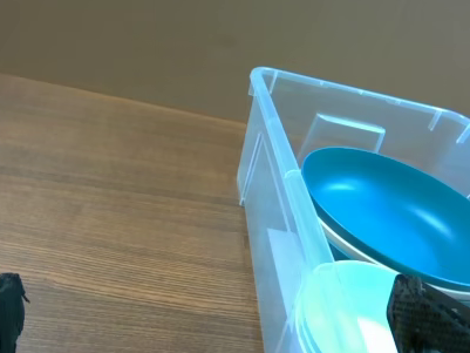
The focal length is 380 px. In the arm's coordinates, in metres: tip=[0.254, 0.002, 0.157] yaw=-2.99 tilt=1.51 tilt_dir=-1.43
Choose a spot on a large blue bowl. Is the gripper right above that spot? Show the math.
Large blue bowl: at (403, 217)
Spot straight below the gripper: below the image
Offset right in the image ≈ 0.251 m
Offset up in the image ≈ 0.264 m
Image right, in the arm's axes = (cos(yaw), sin(yaw)) = (cos(-2.99), sin(-2.99)) = (-0.989, -0.151)
Image up, in the arm's axes = (-sin(yaw), cos(yaw)) = (0.151, -0.989)
Move = offset right * image right + offset up * image up = 0.251 * (-0.989, -0.151) + 0.264 * (0.151, -0.989) = (-0.208, -0.299) m
Target = tip + move = (0.254, 0.002) + (-0.208, -0.299) = (0.046, -0.297) m
Length of the move = sqrt((-0.208)^2 + (-0.299)^2) = 0.364 m
Lined up (within 0.02 m)? 0.364 >= 0.02, so no
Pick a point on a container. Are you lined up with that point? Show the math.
Container: at (313, 114)
Spot straight below the gripper: below the image
Offset right in the image ≈ 0.145 m
Offset up in the image ≈ 0.358 m
Image right, in the arm's axes = (cos(yaw), sin(yaw)) = (cos(-2.99), sin(-2.99)) = (-0.989, -0.151)
Image up, in the arm's axes = (-sin(yaw), cos(yaw)) = (0.151, -0.989)
Move = offset right * image right + offset up * image up = 0.145 * (-0.989, -0.151) + 0.358 * (0.151, -0.989) = (-0.089, -0.376) m
Target = tip + move = (0.254, 0.002) + (-0.089, -0.376) = (0.165, -0.374) m
Length of the move = sqrt((-0.089)^2 + (-0.376)^2) = 0.386 m
Lined up (within 0.02 m)? 0.386 >= 0.02, so no
